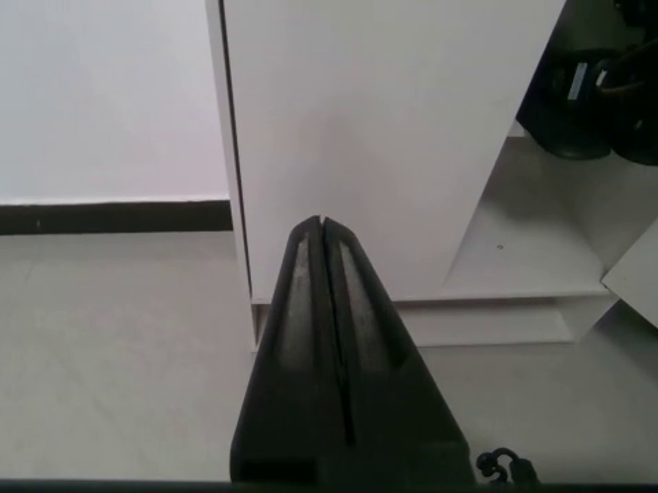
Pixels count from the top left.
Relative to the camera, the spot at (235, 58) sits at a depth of 0.288m.
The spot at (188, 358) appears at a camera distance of 0.573m.
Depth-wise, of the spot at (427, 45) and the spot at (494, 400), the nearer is the spot at (427, 45).
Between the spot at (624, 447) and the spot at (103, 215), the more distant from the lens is the spot at (103, 215).
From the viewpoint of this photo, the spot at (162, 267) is 0.652m away.
